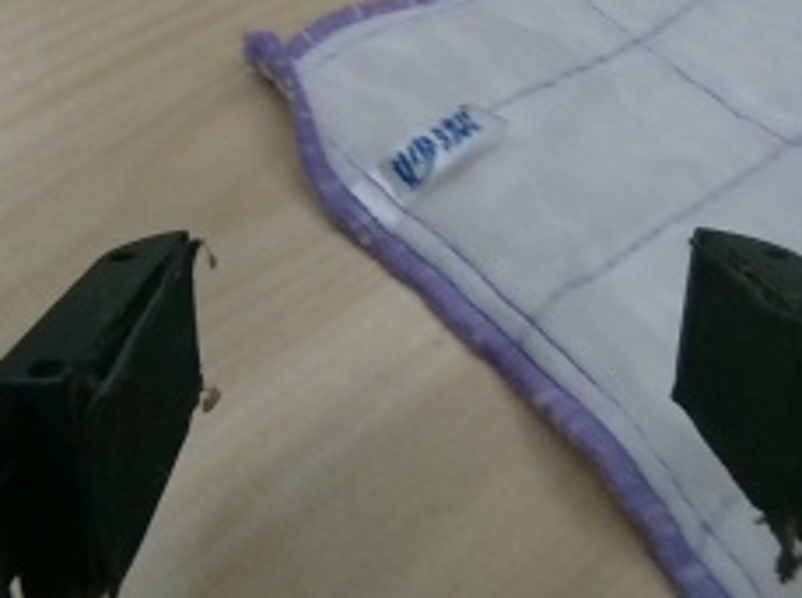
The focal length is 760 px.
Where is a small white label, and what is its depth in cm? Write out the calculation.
Position in the image: (446, 145)
Edge pixels: (387, 185), (488, 115)
Size in the image = sqrt((488 - 387)**2 + (185 - 115)**2) = 123 px
Real size ~ 2.7 cm
Distance from the camera = focal length * real size / size in the image = 760 * 2.7 / 123 = 16.7 cm
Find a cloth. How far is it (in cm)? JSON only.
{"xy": [793, 54], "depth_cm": 19.4}
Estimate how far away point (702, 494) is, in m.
0.129
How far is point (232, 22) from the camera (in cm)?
18.7
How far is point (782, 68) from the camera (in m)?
0.191
